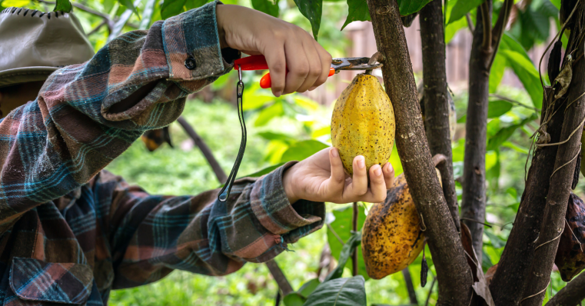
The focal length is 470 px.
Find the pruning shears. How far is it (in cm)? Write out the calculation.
Pixel: (333, 70)
Edges: (233, 68), (381, 64)
Apparent span = √((381 − 233)² + (68 − 64)²) = 148 px
Actual span ≈ 17.0 cm
Distance = focal length × actual span ÷ apparent span = 470 × 17.0 ÷ 148 = 54.0 cm
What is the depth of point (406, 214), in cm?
67.5
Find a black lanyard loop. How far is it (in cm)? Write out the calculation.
Pixel: (242, 142)
Edges: (225, 201), (241, 66)
Apparent span = √((241 − 225)² + (201 − 66)²) = 136 px
Actual span ≈ 15.9 cm
Distance = focal length × actual span ÷ apparent span = 470 × 15.9 ÷ 136 = 54.9 cm
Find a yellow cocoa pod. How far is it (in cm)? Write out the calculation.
Pixel: (392, 232)
Edges: (378, 279), (404, 174)
Apparent span = √((404 − 378)² + (279 − 174)²) = 108 px
Actual span ≈ 15.8 cm
Distance = focal length × actual span ÷ apparent span = 470 × 15.8 ÷ 108 = 68.8 cm
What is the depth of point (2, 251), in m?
0.768
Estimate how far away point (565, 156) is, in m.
0.546
